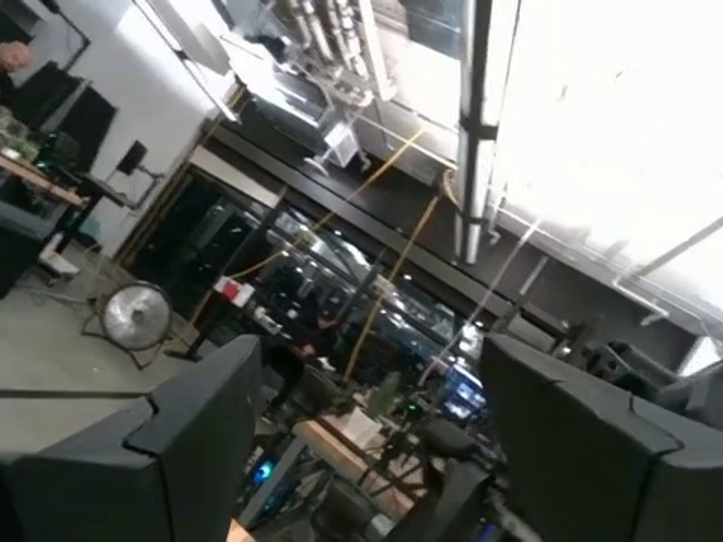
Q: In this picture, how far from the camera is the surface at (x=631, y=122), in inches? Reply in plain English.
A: From the lens, the surface at (x=631, y=122) is about 118.3 in away.
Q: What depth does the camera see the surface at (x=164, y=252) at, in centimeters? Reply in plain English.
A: Relative to the camera, the surface at (x=164, y=252) sits at a depth of 540.5 cm.
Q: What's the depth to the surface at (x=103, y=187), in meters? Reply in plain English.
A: From where the picture was taken, the surface at (x=103, y=187) is about 3.915 m away.
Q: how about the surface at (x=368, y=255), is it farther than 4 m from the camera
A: Yep.
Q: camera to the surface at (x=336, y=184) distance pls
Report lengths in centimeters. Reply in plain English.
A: The z-distance from the camera to the surface at (x=336, y=184) is 560.3 cm.
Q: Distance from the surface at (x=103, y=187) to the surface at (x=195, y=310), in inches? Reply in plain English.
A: A string stretched from the surface at (x=195, y=310) to the surface at (x=103, y=187) would measure 67.4 in.
